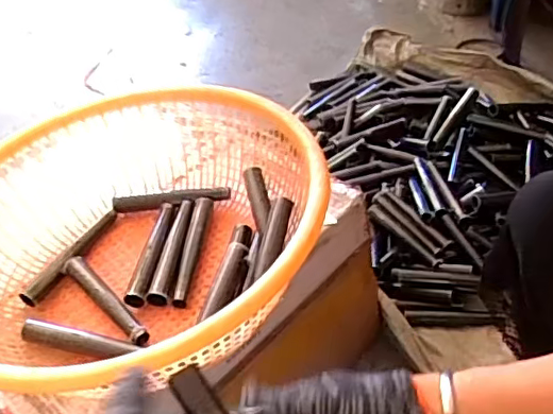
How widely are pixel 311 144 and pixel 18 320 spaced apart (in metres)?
0.364

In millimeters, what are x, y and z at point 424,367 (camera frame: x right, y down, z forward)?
(212, 230, 868)

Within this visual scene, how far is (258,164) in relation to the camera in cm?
76.5

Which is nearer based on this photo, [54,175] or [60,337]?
[60,337]

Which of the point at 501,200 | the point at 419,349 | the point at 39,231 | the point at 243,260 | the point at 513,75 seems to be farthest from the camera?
the point at 513,75

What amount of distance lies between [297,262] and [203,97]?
301 mm

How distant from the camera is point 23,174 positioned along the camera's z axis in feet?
2.437

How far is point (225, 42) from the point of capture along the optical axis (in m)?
1.679

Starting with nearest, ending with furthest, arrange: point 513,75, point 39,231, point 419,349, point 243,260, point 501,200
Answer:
point 243,260 < point 39,231 < point 419,349 < point 501,200 < point 513,75

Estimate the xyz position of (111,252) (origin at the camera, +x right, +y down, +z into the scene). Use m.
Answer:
(-0.195, 0.054, 0.738)

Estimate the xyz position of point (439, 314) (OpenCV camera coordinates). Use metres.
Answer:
(0.247, 0.163, 0.920)

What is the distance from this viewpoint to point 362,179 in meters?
1.099

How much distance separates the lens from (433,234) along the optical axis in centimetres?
98.5

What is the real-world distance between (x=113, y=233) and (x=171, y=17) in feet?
4.055

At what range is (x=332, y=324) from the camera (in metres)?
0.854

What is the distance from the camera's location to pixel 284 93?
1.526 metres

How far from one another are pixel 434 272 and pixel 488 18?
2.836 ft

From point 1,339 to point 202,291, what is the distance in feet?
0.688

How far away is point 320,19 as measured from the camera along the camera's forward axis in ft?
5.583

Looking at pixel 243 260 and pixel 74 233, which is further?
pixel 74 233

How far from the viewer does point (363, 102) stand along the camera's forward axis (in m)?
1.247

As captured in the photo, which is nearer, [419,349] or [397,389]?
[397,389]

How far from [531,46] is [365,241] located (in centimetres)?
84.7
